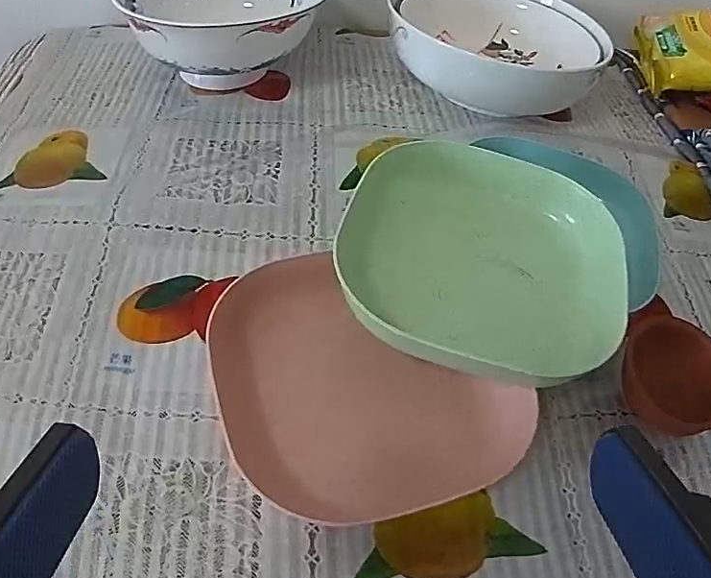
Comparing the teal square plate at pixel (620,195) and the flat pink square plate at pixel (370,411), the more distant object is the teal square plate.
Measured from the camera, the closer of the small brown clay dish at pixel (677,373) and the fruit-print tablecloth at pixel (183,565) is the fruit-print tablecloth.
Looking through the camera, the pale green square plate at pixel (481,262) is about thirty-one centimetres away.
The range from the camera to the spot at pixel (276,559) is twenty-three centimetres.
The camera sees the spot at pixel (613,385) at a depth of thirty centimetres.
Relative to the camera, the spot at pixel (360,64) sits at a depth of fifty centimetres.
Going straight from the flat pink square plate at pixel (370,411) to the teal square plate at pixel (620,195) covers twenty-three centimetres.
